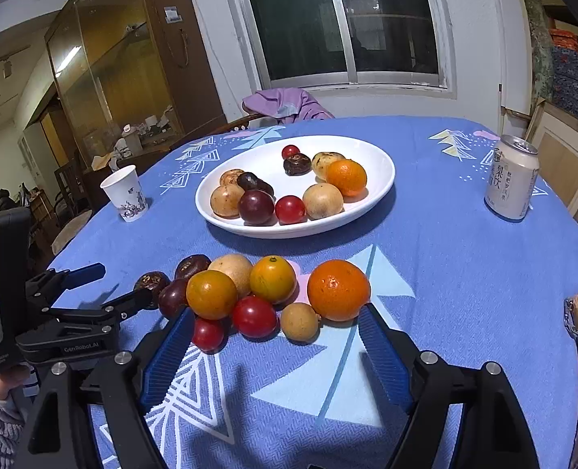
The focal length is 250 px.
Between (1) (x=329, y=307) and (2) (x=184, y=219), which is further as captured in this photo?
(2) (x=184, y=219)

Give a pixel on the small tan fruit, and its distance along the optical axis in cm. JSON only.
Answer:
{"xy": [299, 322], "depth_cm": 16.1}

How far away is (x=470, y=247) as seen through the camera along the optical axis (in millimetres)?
202

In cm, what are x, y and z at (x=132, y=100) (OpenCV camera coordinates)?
(-93.6, -82.9, 112.8)

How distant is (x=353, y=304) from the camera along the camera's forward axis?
158 mm

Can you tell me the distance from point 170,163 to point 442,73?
1.424 metres

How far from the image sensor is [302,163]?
346 mm

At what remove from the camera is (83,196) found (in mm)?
1412

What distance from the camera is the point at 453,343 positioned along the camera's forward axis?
0.139m

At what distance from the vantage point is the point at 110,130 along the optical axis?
134.8 cm

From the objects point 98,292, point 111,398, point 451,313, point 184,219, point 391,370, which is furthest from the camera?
point 184,219

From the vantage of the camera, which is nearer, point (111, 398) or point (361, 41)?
point (111, 398)

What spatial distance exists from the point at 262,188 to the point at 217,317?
16.8cm

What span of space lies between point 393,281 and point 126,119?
5.960 ft

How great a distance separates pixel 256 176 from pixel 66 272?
247 millimetres

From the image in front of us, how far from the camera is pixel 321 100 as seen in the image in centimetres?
125.1

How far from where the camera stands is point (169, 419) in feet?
0.419

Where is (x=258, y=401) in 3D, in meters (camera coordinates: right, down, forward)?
(-0.020, 0.111, 0.139)

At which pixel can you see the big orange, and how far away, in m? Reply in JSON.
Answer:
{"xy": [339, 290], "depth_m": 0.159}
